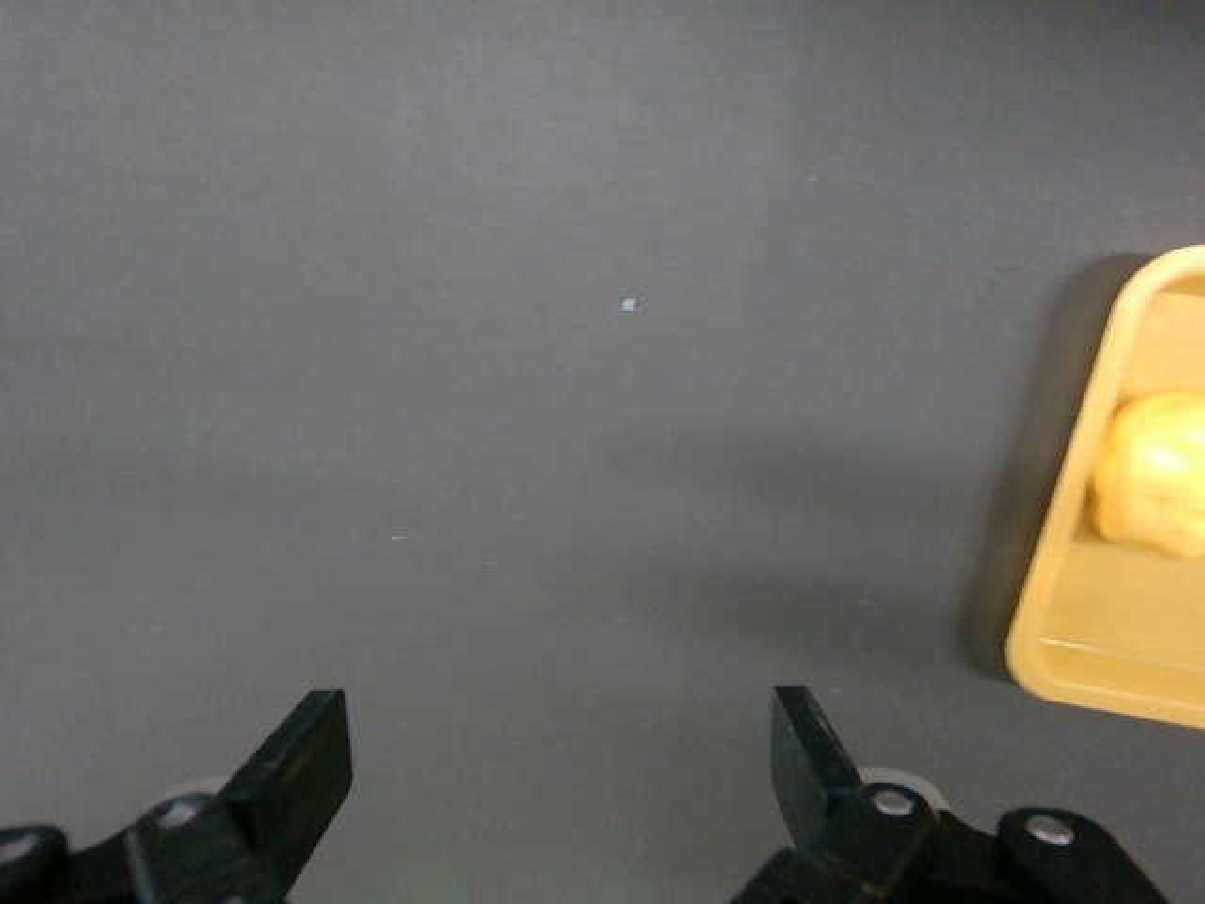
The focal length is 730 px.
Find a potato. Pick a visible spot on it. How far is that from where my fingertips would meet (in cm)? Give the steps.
Where the fingertips would meet: at (562, 736), depth ~ 16.4 cm
Potato: at (1149, 471), depth ~ 37.5 cm
Forward = object depth - fingertip depth = 37.5 - 16.4 = 21.1 cm
Right of the fingertips ~ 29.1 cm
Down from the fingertips ~ -5.6 cm
Straight-line distance = sqrt(forward**2 + right**2 + down**2) = sqrt(21.1**2 + 29.1**2 + (-5.6)**2) = 36.4 cm
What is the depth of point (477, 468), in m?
0.470
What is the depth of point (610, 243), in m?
0.423
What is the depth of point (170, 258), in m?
0.459
